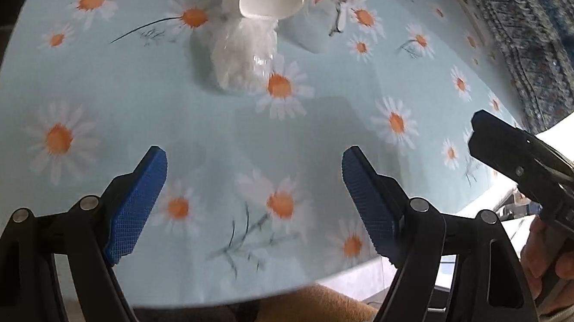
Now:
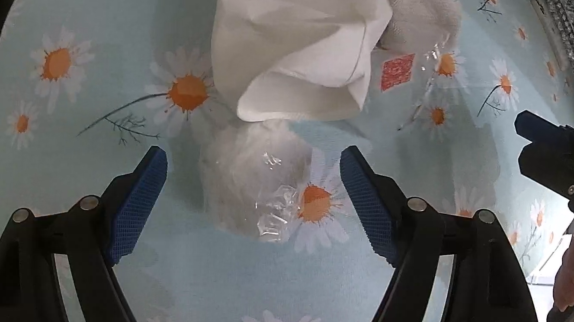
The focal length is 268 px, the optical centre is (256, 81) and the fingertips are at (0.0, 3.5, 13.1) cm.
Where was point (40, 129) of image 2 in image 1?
[76, 41]
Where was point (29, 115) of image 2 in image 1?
[64, 33]
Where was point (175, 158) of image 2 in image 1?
[186, 52]
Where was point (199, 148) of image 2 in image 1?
[203, 47]
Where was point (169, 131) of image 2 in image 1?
[182, 38]
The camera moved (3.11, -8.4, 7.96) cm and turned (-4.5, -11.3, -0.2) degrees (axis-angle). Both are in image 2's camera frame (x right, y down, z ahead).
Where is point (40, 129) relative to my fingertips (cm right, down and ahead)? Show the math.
Match in image 1: (76, 41)
Lens distortion: too large to triangulate
Estimated depth ≈ 13.6 cm
Right of the camera ≈ -14.7 cm
Down from the camera ≈ 3.3 cm
From the fingertips = (right, down, depth) − fingertips = (-14.7, 3.3, 13.6) − (0.0, 3.5, 13.1) = (-14.7, -0.2, 0.5) cm
Would the fingertips close on that exact spot? no
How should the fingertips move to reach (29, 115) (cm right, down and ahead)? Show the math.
Match in image 1: (64, 33)
Lens distortion: too large to triangulate
Estimated depth ≈ 13.8 cm
Right of the camera ≈ -16.2 cm
Down from the camera ≈ 2.4 cm
From the fingertips = (right, down, depth) − fingertips = (-16.2, 2.4, 13.8) − (0.0, 3.5, 13.1) = (-16.2, -1.1, 0.7) cm
Would the fingertips close on that exact spot? no
